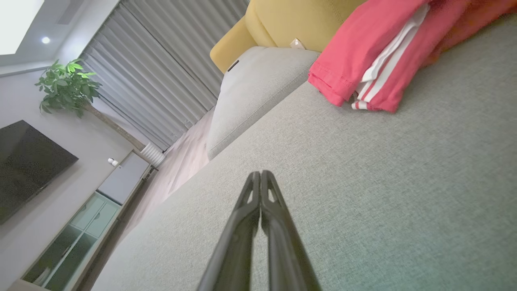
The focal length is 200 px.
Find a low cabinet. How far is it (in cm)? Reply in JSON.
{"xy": [89, 218], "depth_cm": 194.0}
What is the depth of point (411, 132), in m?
0.174
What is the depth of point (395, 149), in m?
0.173
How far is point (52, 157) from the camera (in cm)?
218.9
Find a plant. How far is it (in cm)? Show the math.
Position in the image: (66, 85)
Opposite edges: (46, 112), (84, 70)
Span in pixels = √((84 - 46)² + (112 - 70)²) = 57 px
Actual span ≈ 77.0 cm
Distance = focal length × actual span / span in pixels = 200 × 77.0 / 57 = 270.2 cm
